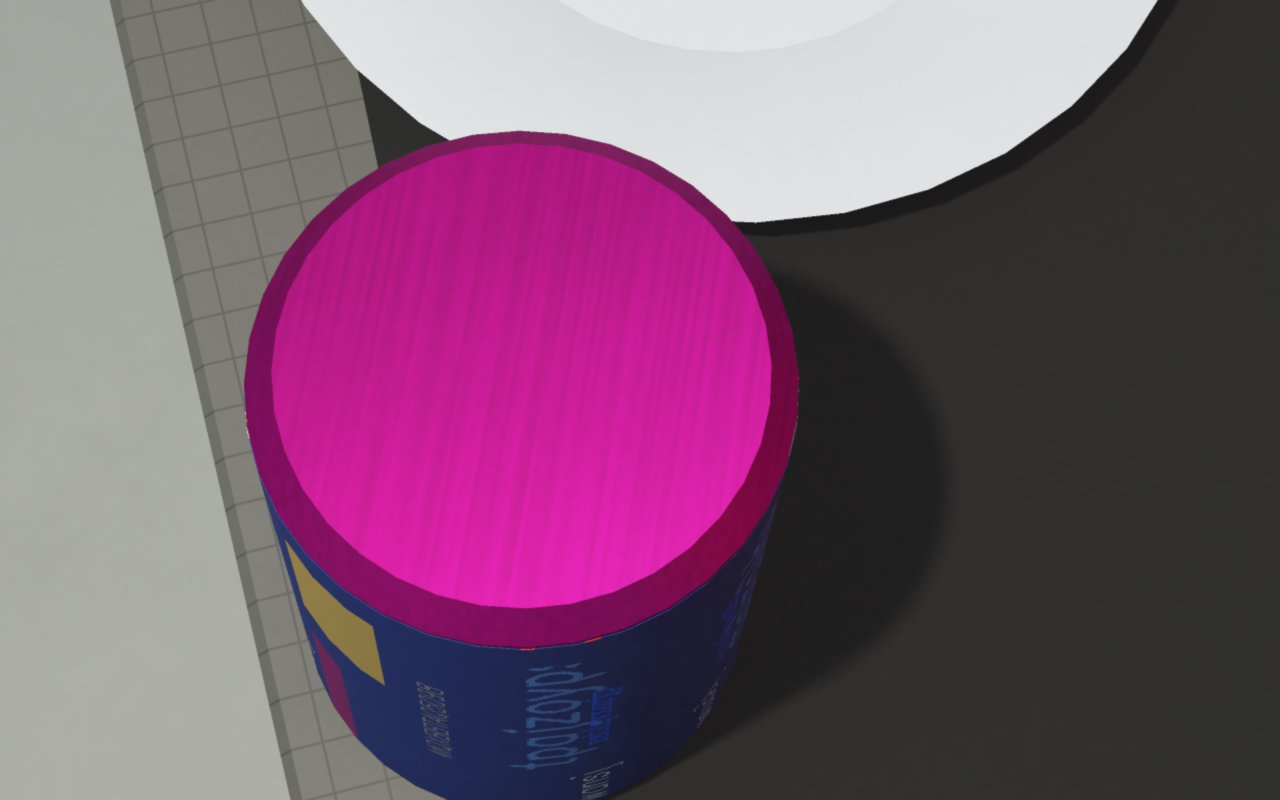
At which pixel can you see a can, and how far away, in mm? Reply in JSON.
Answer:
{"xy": [522, 458], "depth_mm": 337}

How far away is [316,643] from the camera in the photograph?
1.290 feet

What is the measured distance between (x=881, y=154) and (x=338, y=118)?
0.328 feet

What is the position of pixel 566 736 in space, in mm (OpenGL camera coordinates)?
(-11, -49, -379)

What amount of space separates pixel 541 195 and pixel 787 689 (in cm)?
12.5

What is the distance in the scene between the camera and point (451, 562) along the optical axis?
331mm

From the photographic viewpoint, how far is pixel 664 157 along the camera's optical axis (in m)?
0.462

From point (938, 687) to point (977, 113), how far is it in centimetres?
10.4

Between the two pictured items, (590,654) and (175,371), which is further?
(175,371)

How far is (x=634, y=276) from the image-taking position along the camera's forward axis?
0.347 metres

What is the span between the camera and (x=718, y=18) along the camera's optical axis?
48.2 cm

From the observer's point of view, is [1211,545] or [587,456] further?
[1211,545]

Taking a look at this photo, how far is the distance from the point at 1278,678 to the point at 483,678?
0.536 ft

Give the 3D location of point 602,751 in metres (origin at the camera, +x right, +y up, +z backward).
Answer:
(-0.006, -0.054, -0.395)

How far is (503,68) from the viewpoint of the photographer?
46.8 centimetres

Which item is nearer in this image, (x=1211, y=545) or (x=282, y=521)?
(x=282, y=521)

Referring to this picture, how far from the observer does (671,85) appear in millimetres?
471

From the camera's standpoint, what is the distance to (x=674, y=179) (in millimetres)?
355
